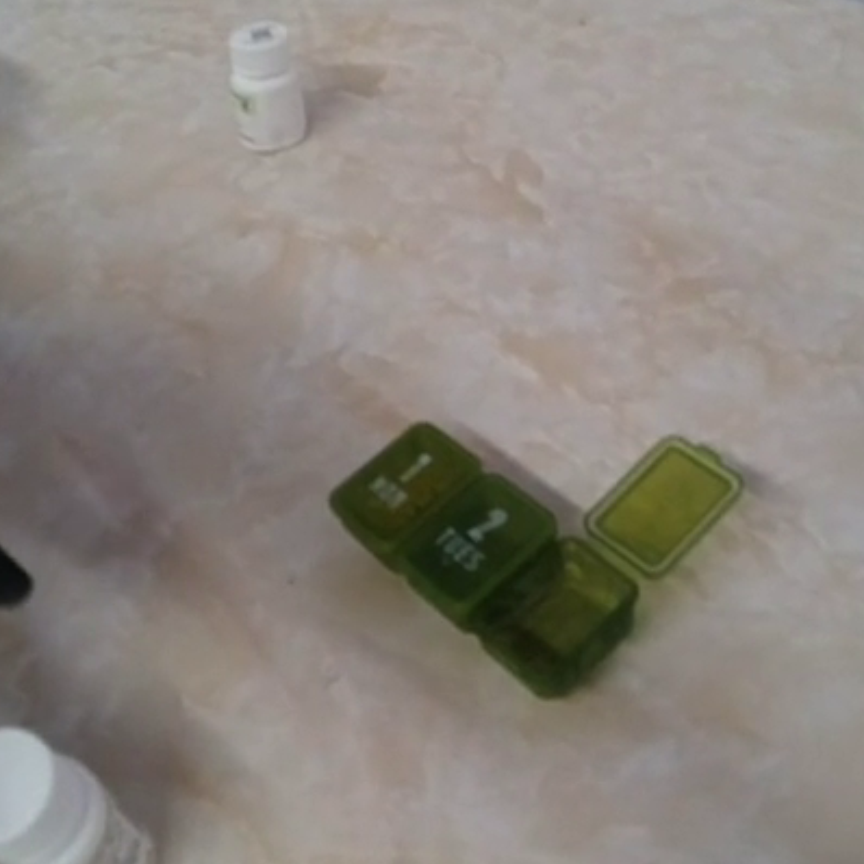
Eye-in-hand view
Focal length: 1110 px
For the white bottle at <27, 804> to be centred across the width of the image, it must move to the right.
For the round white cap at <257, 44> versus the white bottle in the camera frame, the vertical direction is up.
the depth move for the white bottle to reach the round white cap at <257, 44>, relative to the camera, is farther
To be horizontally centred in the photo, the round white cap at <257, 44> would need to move right.
